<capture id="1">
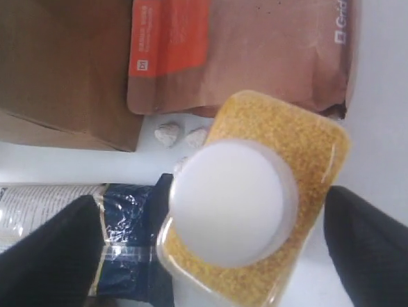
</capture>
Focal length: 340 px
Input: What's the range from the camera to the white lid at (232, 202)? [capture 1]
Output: 10.4 centimeters
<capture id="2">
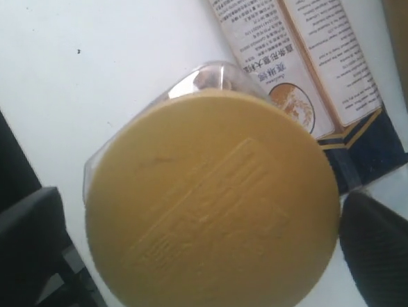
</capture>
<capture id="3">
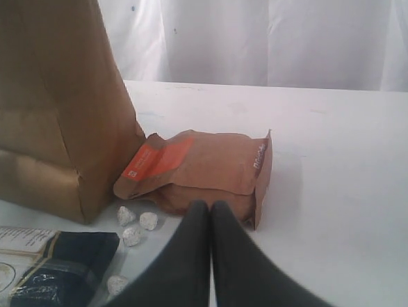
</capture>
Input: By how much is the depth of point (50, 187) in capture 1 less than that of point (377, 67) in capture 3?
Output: 43.6 centimeters
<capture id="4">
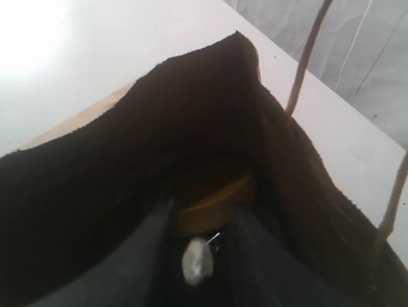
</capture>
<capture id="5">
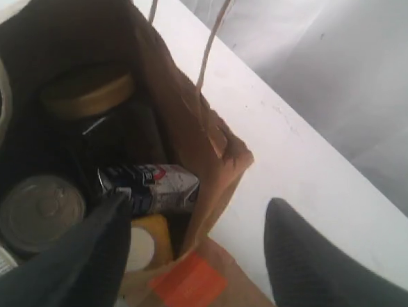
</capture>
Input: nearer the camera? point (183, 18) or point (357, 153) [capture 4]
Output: point (357, 153)
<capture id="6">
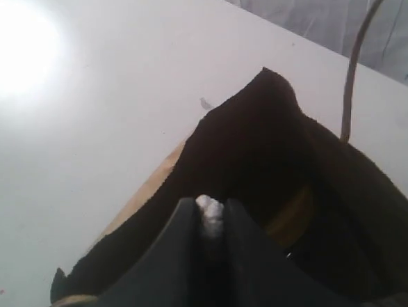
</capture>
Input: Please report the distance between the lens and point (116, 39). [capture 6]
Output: 63.5 centimeters
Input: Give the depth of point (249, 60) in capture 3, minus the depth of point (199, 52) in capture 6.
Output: 20.5 centimeters
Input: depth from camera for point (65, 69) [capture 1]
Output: 22.2 centimeters
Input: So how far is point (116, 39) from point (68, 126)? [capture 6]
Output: 20.6 centimeters
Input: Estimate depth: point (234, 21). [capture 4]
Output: 62.6 centimeters
